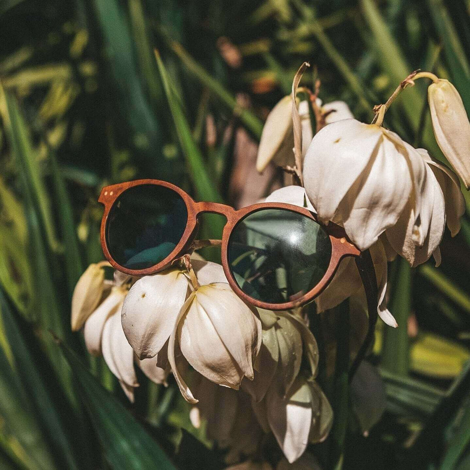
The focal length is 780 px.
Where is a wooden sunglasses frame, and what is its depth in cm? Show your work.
Location: (232, 222)
Edge pixels: (103, 213), (374, 273)
Size in the image = √((374 − 103)² + (273 − 213)²) = 278 px
Actual size ≈ 13.5 cm
Distance = focal length × actual size ÷ size in the image = 780 × 13.5 ÷ 278 = 37.9 cm
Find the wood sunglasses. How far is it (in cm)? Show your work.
Location: (241, 243)
Edge pixels: (103, 215), (374, 275)
Size in the image = √((374 − 103)² + (275 − 215)²) = 278 px
Actual size ≈ 13.7 cm
Distance = focal length × actual size ÷ size in the image = 780 × 13.7 ÷ 278 = 38.4 cm
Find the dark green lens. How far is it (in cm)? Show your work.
Location: (277, 254)
Edge pixels: (229, 255), (330, 254)
Size in the image = √((330 − 229)² + (255 − 254)²) = 101 px
Actual size ≈ 4.9 cm
Distance = focal length × actual size ÷ size in the image = 780 × 4.9 ÷ 101 = 37.8 cm
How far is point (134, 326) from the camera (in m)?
0.371
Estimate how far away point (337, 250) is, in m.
0.364
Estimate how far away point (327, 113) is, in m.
0.469
